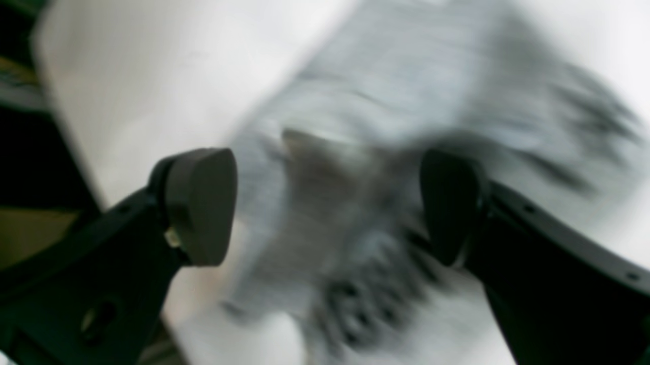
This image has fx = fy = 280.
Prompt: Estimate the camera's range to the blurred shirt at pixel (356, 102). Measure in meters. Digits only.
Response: 0.208

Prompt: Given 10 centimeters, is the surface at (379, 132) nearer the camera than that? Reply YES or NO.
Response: NO

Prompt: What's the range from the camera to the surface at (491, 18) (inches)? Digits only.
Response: 7.3

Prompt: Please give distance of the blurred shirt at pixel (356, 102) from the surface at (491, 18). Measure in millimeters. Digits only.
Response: 105

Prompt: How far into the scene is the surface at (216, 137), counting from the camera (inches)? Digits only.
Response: 10.0

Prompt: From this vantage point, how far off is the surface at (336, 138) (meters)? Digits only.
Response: 0.206

